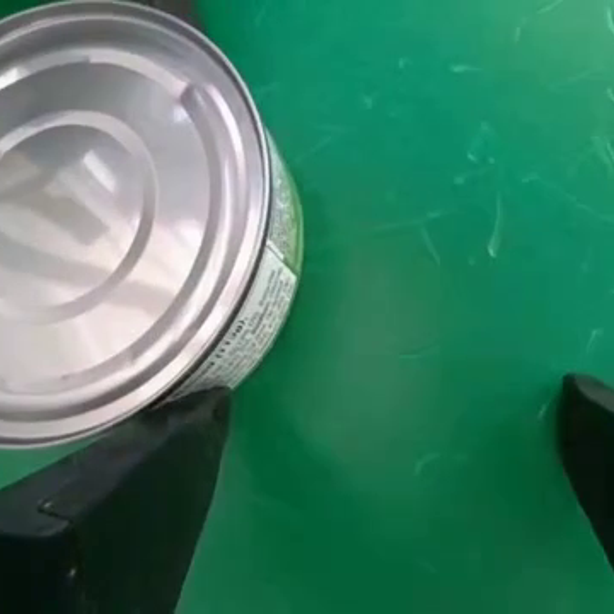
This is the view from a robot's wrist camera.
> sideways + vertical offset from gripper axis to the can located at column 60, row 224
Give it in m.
It's 0.066 meters left and 0.033 meters up.
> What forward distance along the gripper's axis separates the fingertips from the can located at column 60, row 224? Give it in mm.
About 13 millimeters along the axis.
